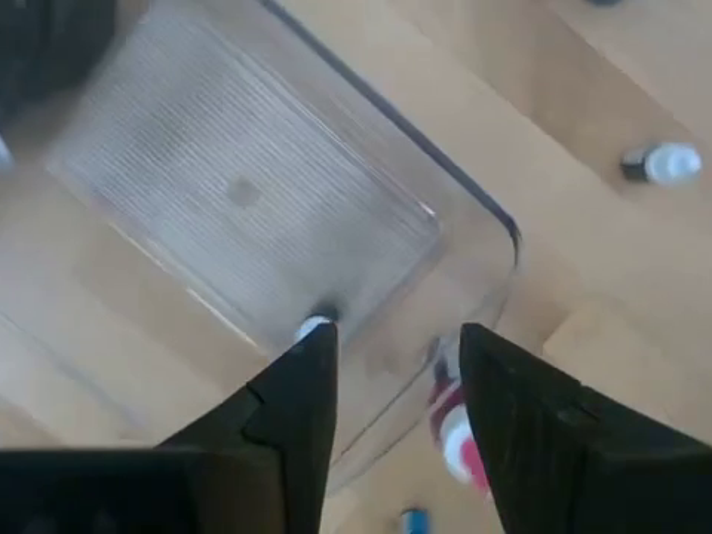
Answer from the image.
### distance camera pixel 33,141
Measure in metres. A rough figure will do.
0.28 metres

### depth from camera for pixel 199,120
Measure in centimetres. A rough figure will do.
27 centimetres

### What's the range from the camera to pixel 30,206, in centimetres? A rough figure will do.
29 centimetres

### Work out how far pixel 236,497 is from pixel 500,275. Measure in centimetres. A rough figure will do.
24 centimetres

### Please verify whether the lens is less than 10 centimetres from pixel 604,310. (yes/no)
no

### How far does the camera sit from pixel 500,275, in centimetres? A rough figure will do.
27 centimetres

